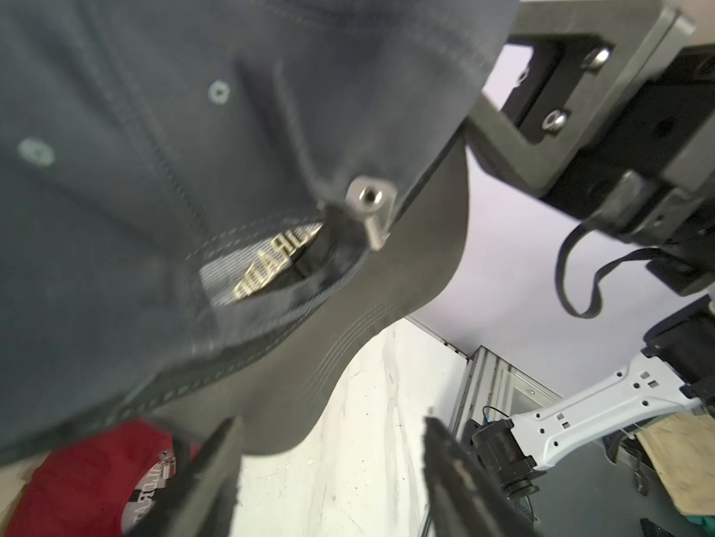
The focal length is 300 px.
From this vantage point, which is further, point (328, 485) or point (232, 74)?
point (328, 485)

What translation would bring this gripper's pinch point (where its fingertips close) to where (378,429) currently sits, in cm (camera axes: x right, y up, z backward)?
(4.2, -22.3, -45.8)

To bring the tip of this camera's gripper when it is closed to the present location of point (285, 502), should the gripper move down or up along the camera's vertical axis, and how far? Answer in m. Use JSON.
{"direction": "down", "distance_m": 0.265}

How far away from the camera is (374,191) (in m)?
0.095

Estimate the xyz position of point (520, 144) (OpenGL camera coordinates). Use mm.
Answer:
(66, 47, -127)

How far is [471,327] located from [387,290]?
684 mm

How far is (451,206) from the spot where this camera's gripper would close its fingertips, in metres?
0.120

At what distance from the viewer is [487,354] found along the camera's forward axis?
79.0 centimetres

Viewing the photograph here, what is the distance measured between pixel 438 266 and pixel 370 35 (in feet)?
0.405

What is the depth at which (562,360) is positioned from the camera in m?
0.734

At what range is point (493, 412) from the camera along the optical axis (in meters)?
0.666

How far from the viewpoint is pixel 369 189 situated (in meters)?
0.094

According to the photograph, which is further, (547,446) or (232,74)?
(547,446)

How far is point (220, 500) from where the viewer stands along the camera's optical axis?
0.250ft

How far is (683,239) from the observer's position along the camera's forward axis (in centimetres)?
15.1

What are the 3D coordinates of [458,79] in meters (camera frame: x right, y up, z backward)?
(0.032, 0.056, -0.098)

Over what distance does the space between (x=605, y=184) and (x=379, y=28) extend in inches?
3.67

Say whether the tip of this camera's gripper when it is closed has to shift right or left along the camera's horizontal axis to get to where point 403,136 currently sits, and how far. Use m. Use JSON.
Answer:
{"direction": "right", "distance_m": 0.021}

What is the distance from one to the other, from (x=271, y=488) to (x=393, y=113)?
50.4cm

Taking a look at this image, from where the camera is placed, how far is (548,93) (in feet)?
0.426

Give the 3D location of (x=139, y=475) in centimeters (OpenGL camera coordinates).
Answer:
(-28.2, -25.0, -36.9)

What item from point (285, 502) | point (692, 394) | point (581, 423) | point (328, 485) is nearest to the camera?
point (692, 394)

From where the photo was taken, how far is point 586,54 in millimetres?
117

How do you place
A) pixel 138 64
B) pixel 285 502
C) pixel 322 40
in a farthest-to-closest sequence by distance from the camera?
1. pixel 285 502
2. pixel 322 40
3. pixel 138 64

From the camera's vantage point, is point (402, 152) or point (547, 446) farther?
point (547, 446)

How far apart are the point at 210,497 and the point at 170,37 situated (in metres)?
0.114

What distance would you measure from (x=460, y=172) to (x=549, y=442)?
0.415 m
